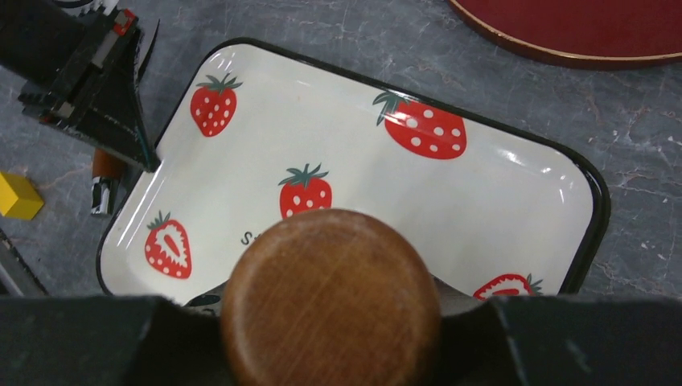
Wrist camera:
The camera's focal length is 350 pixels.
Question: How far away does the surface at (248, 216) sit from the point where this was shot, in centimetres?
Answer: 30 cm

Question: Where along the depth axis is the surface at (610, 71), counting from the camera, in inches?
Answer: 10 in

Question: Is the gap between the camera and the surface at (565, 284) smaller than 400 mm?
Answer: yes

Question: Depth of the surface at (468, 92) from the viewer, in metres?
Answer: 0.28 m

